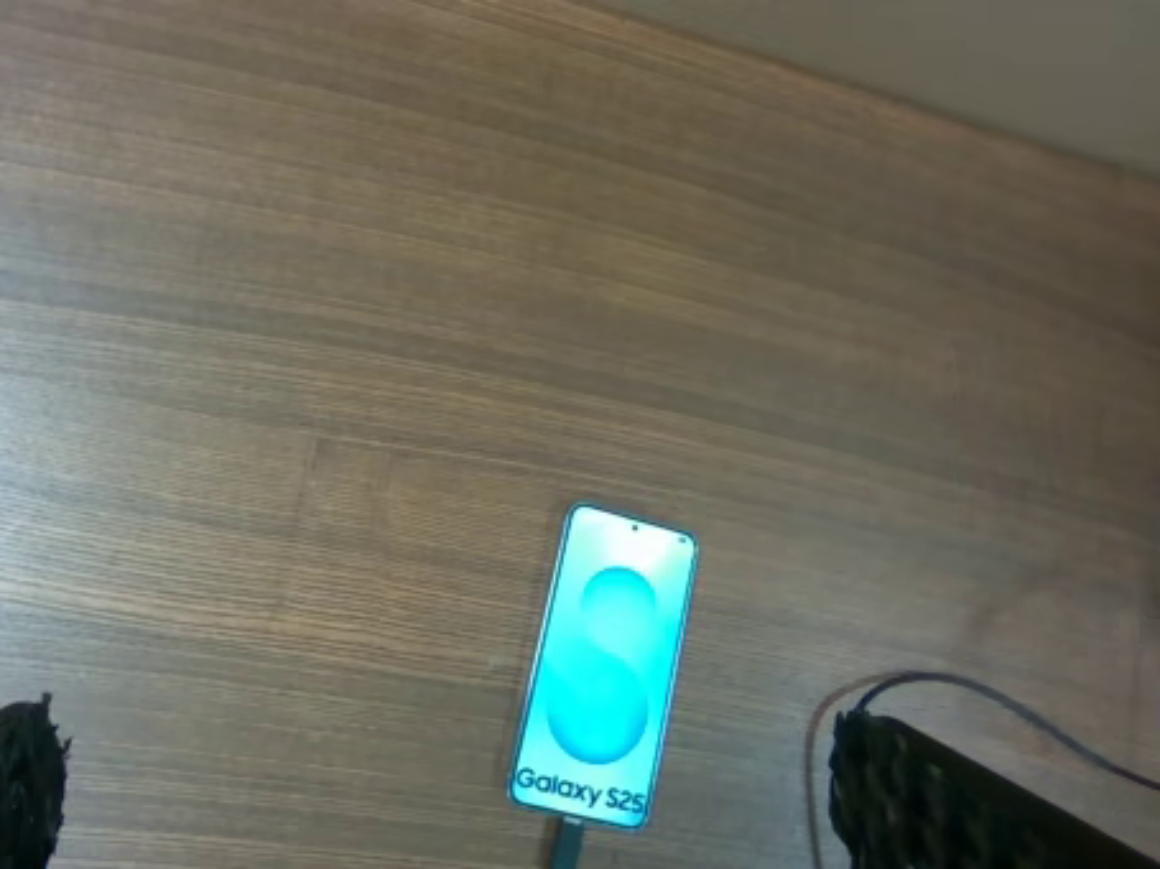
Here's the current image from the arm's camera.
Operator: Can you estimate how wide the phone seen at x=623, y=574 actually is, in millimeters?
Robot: About 70 mm across.
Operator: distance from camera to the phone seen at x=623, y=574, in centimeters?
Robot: It's 41.2 cm away.
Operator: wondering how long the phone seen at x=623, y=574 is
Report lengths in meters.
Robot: Around 0.145 m long.
